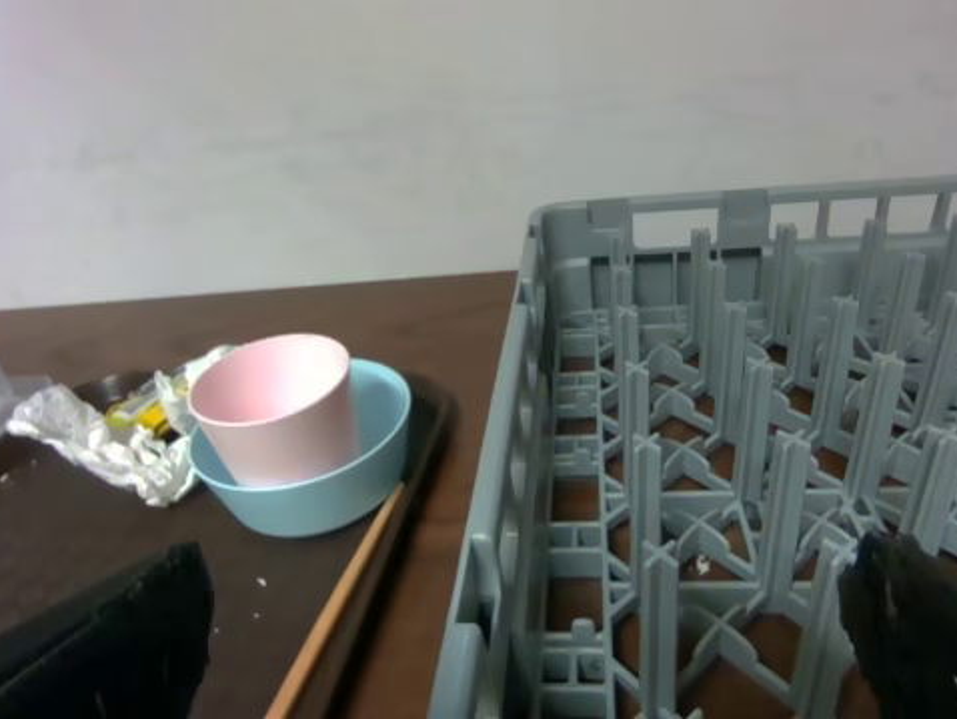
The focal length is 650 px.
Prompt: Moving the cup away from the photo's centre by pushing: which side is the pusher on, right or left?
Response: right

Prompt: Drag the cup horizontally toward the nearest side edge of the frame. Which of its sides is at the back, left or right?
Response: right

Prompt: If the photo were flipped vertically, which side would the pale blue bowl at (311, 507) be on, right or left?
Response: left

